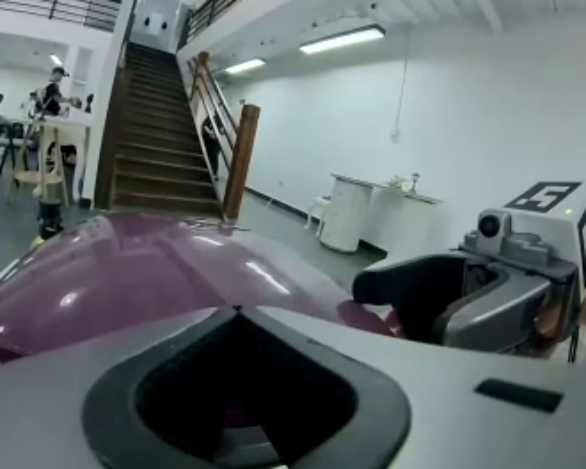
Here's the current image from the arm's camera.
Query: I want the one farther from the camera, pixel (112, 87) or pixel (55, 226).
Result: Pixel (112, 87).
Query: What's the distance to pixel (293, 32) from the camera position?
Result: About 316 cm.
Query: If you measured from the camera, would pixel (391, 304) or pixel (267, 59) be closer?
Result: Pixel (391, 304).
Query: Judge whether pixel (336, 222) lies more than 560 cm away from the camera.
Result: Nope.
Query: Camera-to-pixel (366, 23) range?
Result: About 258 cm.
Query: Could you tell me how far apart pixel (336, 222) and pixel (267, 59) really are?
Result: About 353 cm.
